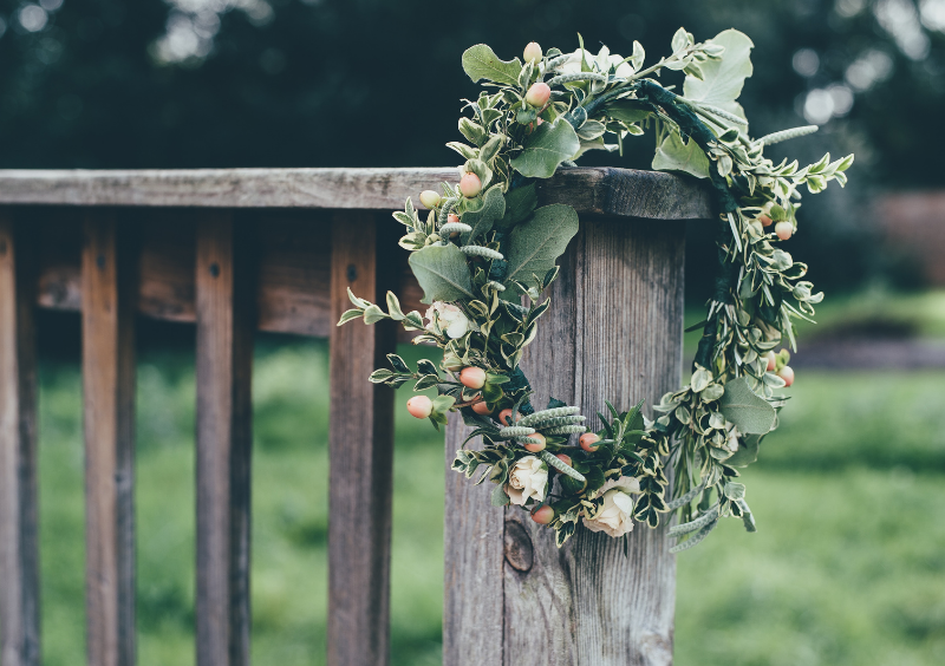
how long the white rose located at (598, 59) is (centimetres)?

Around 3.4 centimetres long.

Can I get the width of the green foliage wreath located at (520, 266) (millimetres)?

219 millimetres, roughly.

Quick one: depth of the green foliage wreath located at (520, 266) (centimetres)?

It's 51.8 centimetres away.

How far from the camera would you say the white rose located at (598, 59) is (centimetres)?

54.0 centimetres or so.

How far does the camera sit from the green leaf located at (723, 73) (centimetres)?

56.2 centimetres or so.

